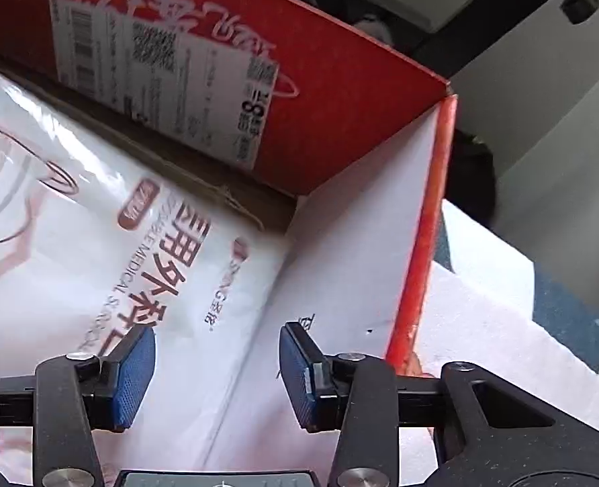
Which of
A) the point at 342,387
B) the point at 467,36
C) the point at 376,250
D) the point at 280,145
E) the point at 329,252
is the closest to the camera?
the point at 342,387

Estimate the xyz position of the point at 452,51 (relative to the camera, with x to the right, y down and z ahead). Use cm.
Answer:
(22.3, -26.4, 65.2)

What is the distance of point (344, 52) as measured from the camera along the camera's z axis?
21.1 centimetres

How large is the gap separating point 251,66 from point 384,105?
0.066 m

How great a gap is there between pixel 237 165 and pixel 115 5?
0.115 m

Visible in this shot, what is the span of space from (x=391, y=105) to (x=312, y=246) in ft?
0.254

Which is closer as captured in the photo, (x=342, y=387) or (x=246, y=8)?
(x=342, y=387)

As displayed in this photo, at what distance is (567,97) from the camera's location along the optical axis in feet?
2.932

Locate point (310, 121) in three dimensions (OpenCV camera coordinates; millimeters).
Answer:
(6, -61, 248)

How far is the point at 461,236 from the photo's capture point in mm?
369

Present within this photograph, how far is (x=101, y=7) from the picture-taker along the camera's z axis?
0.221 meters

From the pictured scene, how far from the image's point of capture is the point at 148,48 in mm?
235

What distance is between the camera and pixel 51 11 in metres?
0.229

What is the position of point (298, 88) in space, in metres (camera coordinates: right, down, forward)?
(0.001, -0.074, 0.234)

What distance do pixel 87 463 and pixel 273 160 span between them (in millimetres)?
231

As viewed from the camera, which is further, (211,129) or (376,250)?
(211,129)

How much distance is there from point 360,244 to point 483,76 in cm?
89.7

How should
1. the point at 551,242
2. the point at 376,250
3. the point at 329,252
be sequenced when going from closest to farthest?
1. the point at 376,250
2. the point at 329,252
3. the point at 551,242

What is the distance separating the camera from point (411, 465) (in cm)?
26.5

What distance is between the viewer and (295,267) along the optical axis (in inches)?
9.76

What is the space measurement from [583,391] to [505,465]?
348 millimetres

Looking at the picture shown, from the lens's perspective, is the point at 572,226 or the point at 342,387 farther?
the point at 572,226

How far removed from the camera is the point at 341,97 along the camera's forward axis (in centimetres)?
23.2
